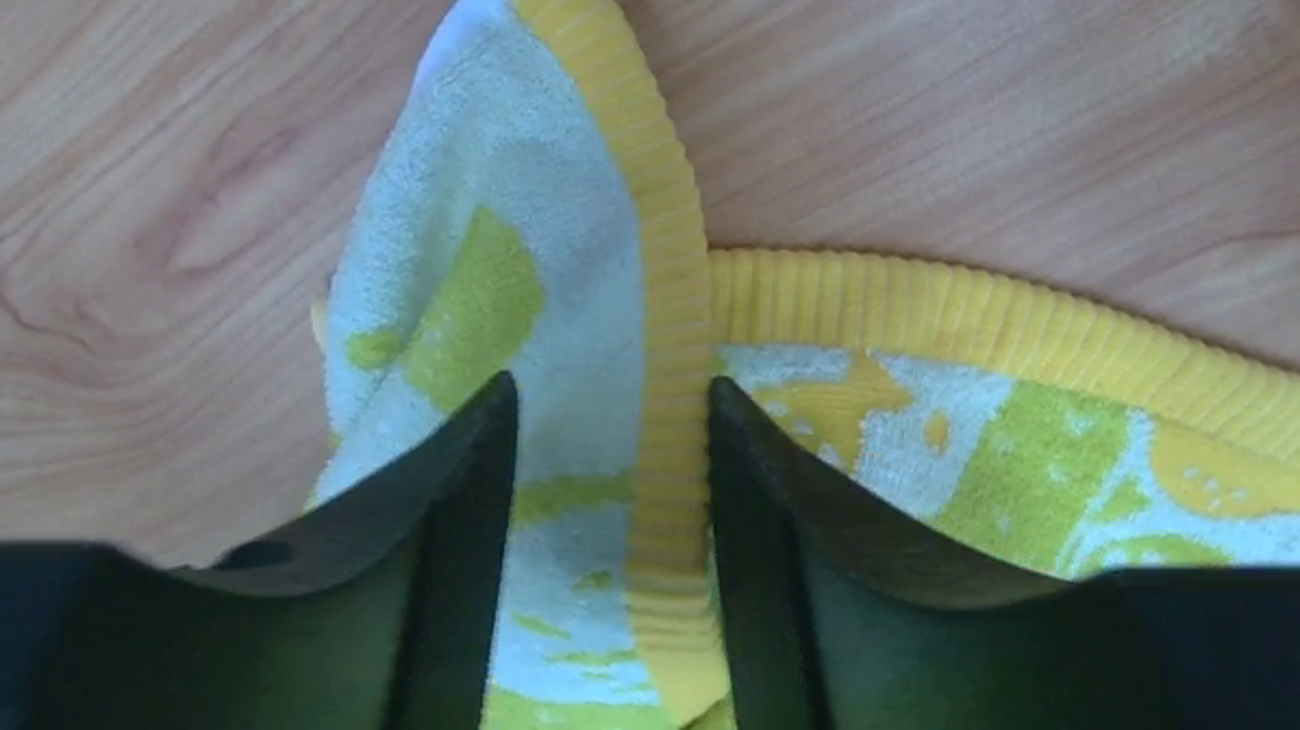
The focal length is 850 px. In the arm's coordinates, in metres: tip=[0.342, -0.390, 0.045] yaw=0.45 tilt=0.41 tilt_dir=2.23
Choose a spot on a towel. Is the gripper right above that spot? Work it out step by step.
Towel: pixel (1066, 435)
Spot straight below the gripper: (612, 400)
Gap right in the picture ≈ 0.092 m
Gap up in the picture ≈ -0.020 m
Picture right, in the arm's axes = (cos(yaw), sin(yaw)) = (cos(0.45), sin(0.45)) = (0.900, 0.435)
Picture up, in the arm's axes = (-sin(yaw), cos(yaw)) = (-0.435, 0.900)
Move = gap right × picture right + gap up × picture up = 0.092 × (0.900, 0.435) + (-0.020) × (-0.435, 0.900) = (0.091, 0.022) m
New position = tip + move = (0.342, -0.390) + (0.091, 0.022) = (0.433, -0.368) m
Distance to move = √(0.091² + 0.022²) = 0.094 m
Lined up (within 0.02 m)? 0.094 ≥ 0.02, so no
